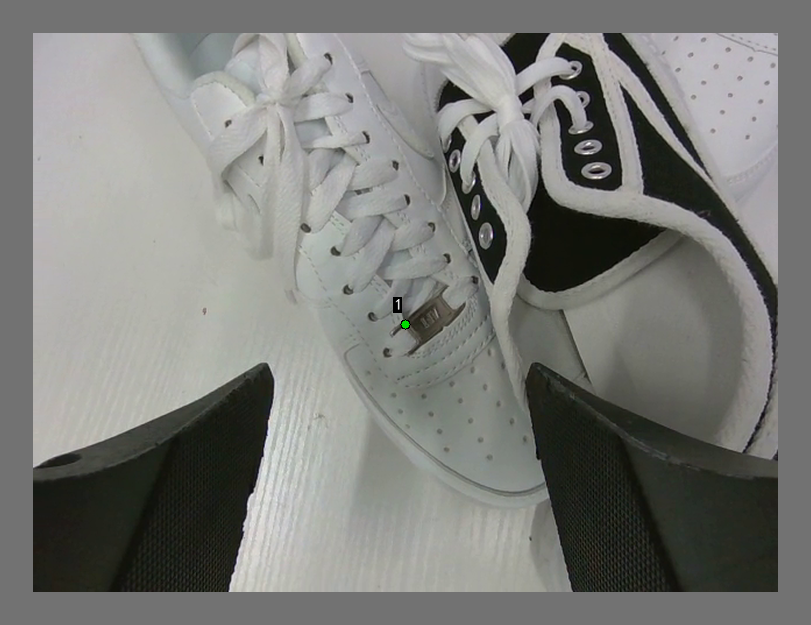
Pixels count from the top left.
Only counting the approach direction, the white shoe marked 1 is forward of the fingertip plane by 20 mm.
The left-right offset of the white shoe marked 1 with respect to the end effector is 3 mm to the right.
